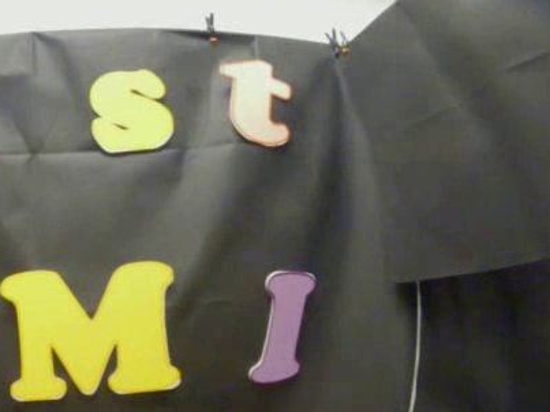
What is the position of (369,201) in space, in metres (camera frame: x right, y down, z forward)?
(0.243, -0.020, 1.097)

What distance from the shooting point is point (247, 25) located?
4.605ft

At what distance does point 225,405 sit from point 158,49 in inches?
38.81

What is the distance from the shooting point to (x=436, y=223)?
0.936 m

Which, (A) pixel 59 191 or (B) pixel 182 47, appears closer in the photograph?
(A) pixel 59 191

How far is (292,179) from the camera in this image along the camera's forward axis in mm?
1061

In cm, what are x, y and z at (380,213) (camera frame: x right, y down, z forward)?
(27.3, 1.2, 109.8)

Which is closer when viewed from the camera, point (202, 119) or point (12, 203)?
point (12, 203)

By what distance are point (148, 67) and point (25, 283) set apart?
661 mm

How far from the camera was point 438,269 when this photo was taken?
3.022ft

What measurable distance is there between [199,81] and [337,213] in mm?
491

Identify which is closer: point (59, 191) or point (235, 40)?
point (59, 191)

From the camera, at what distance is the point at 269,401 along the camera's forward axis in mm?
909

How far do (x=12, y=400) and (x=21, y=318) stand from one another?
206mm

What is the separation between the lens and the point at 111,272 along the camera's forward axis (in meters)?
0.837

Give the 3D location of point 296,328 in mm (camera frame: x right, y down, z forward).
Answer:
(62, 306, 969)

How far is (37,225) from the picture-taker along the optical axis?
31.53 inches

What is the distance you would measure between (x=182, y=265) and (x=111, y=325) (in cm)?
20.6

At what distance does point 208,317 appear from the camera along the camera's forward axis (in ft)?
2.945

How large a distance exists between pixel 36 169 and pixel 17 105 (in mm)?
197

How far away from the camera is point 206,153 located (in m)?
0.994
